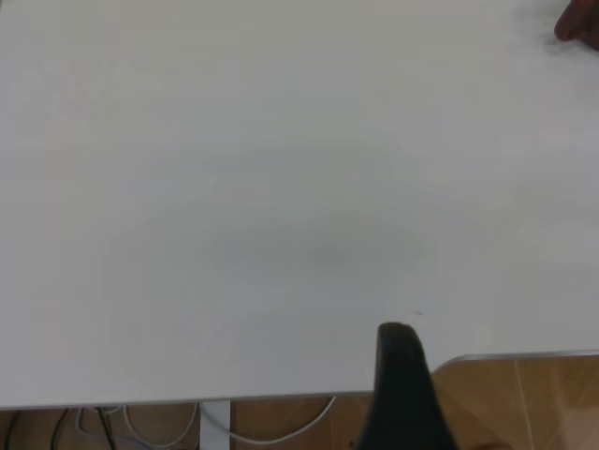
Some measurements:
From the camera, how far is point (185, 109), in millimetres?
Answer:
560 mm
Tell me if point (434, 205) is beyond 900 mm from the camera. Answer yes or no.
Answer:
no
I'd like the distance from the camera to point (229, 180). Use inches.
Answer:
20.7 in
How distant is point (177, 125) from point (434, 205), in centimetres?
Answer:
25.5 cm
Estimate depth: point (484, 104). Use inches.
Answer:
21.9 in
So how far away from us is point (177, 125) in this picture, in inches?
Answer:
21.8 in
